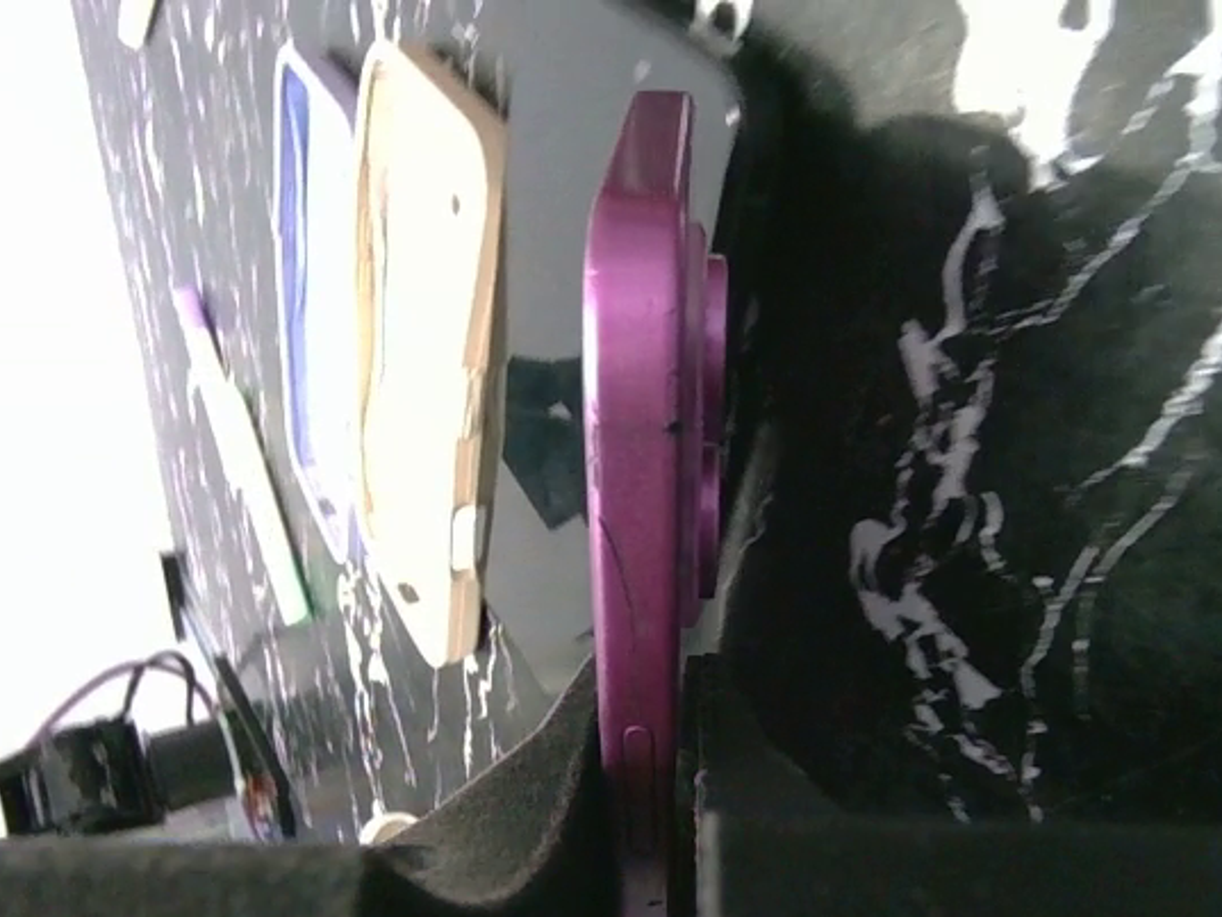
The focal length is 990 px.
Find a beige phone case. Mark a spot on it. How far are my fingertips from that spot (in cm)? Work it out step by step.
Where the fingertips would meet: pixel (657, 673), depth ≈ 14.9 cm
Beige phone case: pixel (428, 124), depth ≈ 22.1 cm
Ahead = object depth − fingertip depth = 22.1 − 14.9 = 7.2 cm
Right of the fingertips ≈ -5.5 cm
Down from the fingertips ≈ -11.5 cm
Straight-line distance = √(ahead² + right² + down²) = √(7.2² + (-5.5)² + (-11.5)²) = 14.6 cm
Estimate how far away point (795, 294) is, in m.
0.14
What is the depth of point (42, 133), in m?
0.75
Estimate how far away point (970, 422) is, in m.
0.12
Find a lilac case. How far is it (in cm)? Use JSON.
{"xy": [656, 278], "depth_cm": 7.9}
